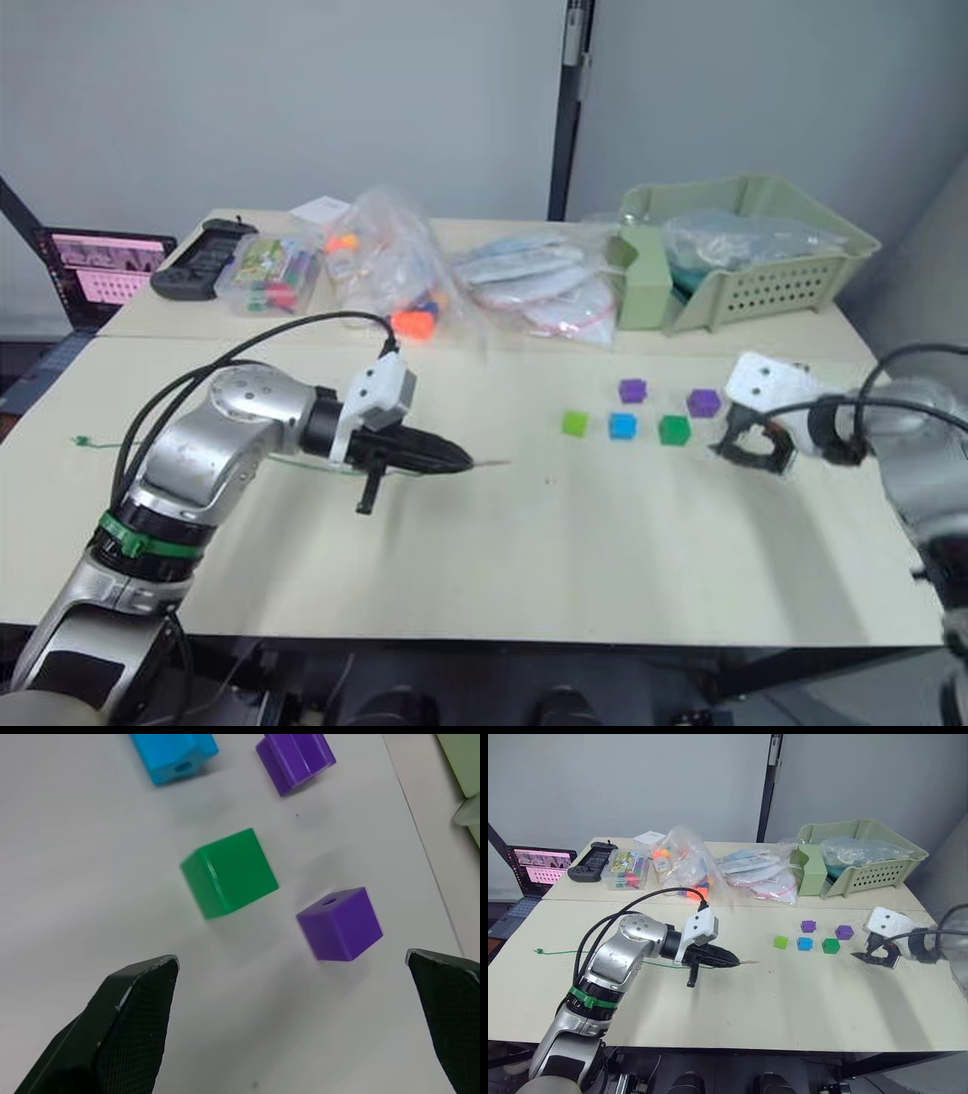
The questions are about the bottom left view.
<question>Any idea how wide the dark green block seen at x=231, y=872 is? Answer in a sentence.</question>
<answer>The true width of the dark green block seen at x=231, y=872 is 3.7 centimeters.</answer>
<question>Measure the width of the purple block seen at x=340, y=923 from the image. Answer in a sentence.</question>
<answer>The purple block seen at x=340, y=923 has a width of 3.7 centimeters.</answer>
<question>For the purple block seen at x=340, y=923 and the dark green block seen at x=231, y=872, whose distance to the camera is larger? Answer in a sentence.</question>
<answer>Measured from the camera, the farther of the purple block seen at x=340, y=923 and the dark green block seen at x=231, y=872 is the purple block.</answer>
